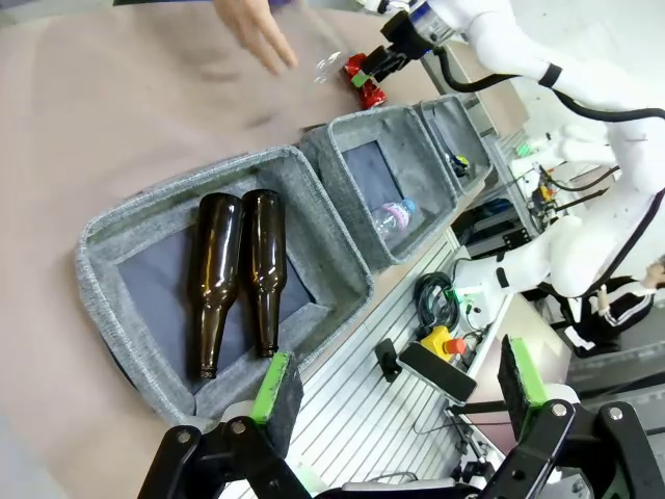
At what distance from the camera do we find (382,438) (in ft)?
2.32

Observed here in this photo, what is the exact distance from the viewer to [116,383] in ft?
1.03

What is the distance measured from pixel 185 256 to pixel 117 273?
0.08 meters

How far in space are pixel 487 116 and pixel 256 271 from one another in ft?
6.17

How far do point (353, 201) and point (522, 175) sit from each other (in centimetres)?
190.7

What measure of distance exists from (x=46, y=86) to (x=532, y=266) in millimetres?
1033

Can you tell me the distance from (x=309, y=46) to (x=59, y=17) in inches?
18.81

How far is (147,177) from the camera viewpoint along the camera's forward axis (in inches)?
15.57

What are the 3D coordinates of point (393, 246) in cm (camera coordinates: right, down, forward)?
(10.1, -1.4, 62.2)

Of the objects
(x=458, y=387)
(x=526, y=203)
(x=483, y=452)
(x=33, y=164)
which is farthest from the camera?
(x=526, y=203)

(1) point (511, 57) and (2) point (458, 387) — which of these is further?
(2) point (458, 387)

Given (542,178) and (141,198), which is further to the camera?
(542,178)

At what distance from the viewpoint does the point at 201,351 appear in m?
0.36

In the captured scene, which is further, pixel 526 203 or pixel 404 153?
pixel 526 203

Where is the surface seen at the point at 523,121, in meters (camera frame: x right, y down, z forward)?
(1.411, -0.991, 2.424)

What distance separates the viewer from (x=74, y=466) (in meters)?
0.26

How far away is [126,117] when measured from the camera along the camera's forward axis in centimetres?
38.9

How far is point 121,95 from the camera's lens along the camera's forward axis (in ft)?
1.28

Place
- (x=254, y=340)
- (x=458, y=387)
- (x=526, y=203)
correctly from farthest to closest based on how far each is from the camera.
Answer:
(x=526, y=203) > (x=458, y=387) > (x=254, y=340)

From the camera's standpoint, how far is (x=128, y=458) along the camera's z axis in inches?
11.67

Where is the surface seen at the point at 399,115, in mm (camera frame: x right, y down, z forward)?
(129, -267, 683)

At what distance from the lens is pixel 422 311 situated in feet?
2.94

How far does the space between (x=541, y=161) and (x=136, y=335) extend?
2.32 m
